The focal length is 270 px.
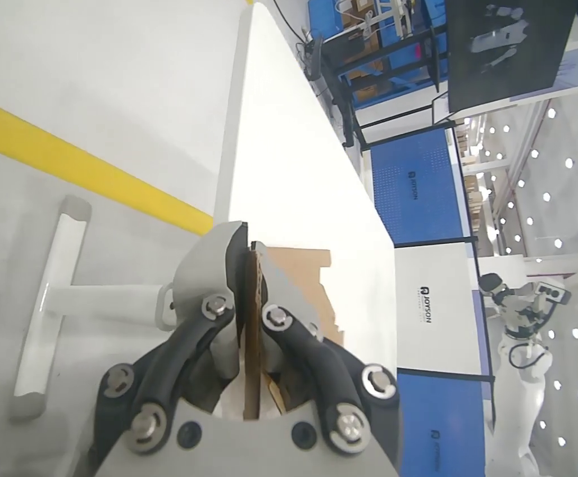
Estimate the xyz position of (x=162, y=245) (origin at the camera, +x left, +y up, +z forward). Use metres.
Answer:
(0.400, -0.021, 0.809)

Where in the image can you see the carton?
(308,275)

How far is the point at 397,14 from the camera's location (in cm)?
221.6

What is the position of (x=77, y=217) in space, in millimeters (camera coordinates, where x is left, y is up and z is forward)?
(513, 52, 583)

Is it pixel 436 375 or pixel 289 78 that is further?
pixel 436 375

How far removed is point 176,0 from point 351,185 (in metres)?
1.138

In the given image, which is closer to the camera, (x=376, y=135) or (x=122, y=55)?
(x=122, y=55)

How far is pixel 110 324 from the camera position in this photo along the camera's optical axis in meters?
0.620

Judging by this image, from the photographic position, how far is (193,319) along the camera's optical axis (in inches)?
3.14

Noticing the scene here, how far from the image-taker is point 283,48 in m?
0.297

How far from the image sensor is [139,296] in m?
0.353

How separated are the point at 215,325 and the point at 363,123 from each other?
4003 mm

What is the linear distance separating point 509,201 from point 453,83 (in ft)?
11.014

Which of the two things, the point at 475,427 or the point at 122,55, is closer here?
the point at 122,55

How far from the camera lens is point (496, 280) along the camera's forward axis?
71.8 cm

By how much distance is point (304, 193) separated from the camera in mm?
310

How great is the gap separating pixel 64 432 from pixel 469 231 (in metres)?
3.797

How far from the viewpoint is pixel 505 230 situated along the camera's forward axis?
187.57 inches
